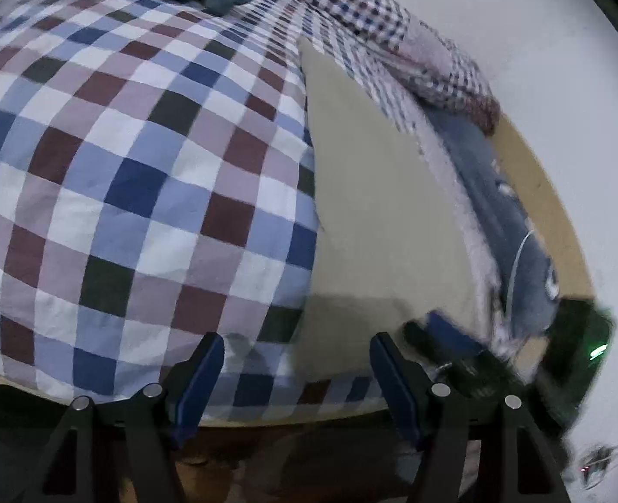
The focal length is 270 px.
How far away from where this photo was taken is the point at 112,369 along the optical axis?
10.0 centimetres

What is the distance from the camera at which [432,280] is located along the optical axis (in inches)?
9.87

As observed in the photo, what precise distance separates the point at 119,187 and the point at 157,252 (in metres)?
0.037

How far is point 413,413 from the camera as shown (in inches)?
2.60

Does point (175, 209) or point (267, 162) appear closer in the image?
point (175, 209)

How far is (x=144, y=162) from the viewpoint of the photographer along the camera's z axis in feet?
0.352

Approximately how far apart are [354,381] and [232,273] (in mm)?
142

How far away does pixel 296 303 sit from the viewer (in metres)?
0.159

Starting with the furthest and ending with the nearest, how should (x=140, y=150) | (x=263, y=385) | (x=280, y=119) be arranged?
(x=280, y=119) > (x=263, y=385) > (x=140, y=150)

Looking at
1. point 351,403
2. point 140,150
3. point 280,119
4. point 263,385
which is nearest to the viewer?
point 140,150

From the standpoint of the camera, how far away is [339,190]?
18.6 cm

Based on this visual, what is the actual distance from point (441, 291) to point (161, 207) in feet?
0.873

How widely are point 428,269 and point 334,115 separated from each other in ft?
0.561

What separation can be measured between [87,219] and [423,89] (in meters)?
1.147

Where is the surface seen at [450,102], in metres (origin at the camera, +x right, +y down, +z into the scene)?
(0.606, -0.638, 0.884)

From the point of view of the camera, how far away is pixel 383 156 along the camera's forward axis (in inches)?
9.66

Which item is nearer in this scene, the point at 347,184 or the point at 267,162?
the point at 267,162

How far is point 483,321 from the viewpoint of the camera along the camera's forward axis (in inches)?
16.13

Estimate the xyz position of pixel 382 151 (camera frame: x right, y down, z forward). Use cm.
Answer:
(7.4, -10.1, 24.7)

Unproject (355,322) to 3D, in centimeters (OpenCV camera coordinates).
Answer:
(3.2, 4.9, 17.7)

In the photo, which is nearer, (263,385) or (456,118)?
(263,385)

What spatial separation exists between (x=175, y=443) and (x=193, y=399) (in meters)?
0.018

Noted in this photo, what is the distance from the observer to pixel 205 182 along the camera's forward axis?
0.128 metres
